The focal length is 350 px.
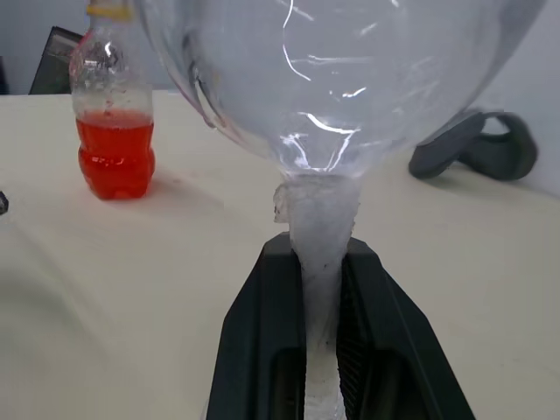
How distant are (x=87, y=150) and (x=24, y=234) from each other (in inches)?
3.17

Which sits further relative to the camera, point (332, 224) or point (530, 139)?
point (530, 139)

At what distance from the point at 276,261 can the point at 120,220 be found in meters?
0.256

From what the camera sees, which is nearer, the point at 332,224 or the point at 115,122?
the point at 332,224

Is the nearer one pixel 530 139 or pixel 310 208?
pixel 310 208

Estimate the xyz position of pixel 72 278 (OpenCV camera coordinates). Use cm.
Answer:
(-12.9, 4.5, 21.9)

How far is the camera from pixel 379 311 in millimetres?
64

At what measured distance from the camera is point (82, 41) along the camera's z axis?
10.26 inches

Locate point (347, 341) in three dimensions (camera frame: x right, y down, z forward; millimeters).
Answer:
(15, 27, 69)

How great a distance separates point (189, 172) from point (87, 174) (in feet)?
0.366

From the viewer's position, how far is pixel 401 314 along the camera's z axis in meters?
0.065

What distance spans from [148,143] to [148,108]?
0.031 m

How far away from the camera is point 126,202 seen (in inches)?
12.53

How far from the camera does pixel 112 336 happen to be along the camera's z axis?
187 mm

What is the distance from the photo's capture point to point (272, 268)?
0.071 metres

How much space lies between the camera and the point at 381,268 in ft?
0.241

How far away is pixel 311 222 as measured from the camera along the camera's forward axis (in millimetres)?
74

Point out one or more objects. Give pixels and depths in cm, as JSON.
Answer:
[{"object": "stem", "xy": [320, 237], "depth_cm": 7.4}]
